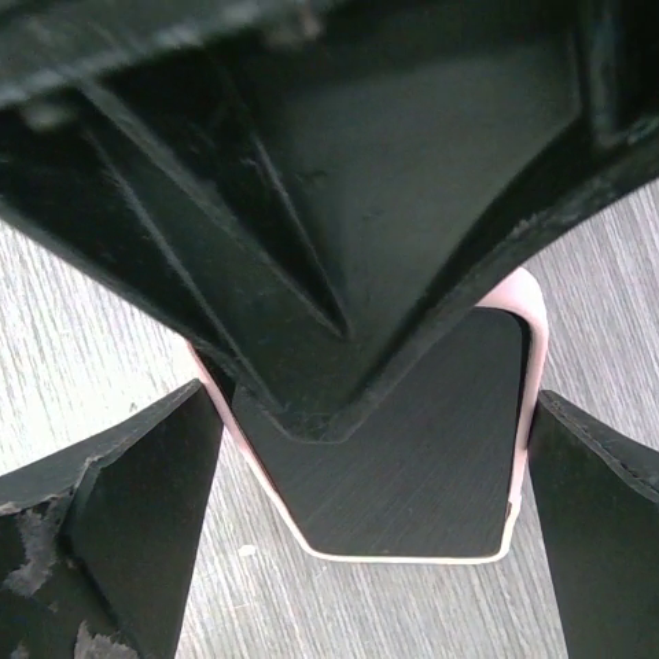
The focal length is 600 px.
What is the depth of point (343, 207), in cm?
6.9
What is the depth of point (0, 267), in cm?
22.4
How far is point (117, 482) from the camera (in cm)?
9.0
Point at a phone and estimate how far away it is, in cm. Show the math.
Position in the image: (418, 474)
Endpoints: (257, 477), (533, 408)
Size in the image = √((533 − 257)² + (477 − 408)²) = 284 px
Actual size ≈ 7.2 cm
Depth = focal length × actual size / size in the image = 600 × 7.2 / 284 = 15.2 cm
